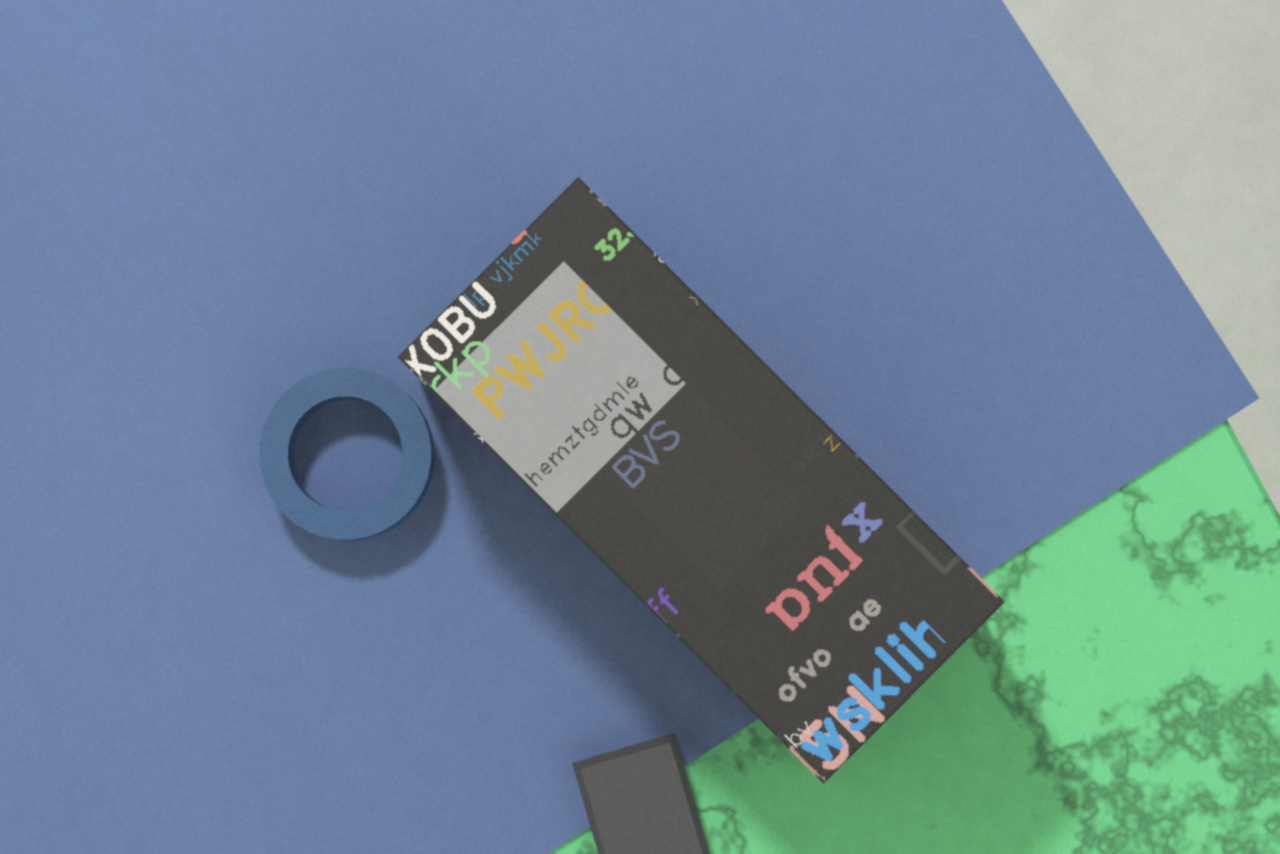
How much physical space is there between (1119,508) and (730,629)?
15.0 cm

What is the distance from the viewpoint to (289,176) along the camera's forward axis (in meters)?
1.102

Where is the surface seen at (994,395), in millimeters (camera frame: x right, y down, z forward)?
(100, -9, 1098)

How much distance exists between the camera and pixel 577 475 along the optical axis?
1.005 meters

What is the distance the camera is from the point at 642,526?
1.004 m

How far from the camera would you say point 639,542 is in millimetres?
1004

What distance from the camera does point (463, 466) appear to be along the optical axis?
43.21 inches

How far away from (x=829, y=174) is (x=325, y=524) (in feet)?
0.571

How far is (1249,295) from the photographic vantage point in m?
1.705

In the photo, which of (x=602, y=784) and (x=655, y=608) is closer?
(x=655, y=608)

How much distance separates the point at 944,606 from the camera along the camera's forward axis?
100.3 centimetres

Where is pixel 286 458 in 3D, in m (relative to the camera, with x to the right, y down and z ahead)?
(-0.098, 0.009, 1.079)

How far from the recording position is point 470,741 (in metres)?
1.094

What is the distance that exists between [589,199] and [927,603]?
0.448ft

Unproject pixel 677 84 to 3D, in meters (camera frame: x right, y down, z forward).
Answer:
(0.011, -0.097, 1.103)

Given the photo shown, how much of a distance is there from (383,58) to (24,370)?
0.135 meters

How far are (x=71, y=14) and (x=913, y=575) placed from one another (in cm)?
29.8

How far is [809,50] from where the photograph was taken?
3.619ft

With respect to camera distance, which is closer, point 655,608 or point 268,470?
point 655,608

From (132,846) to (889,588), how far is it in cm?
23.9
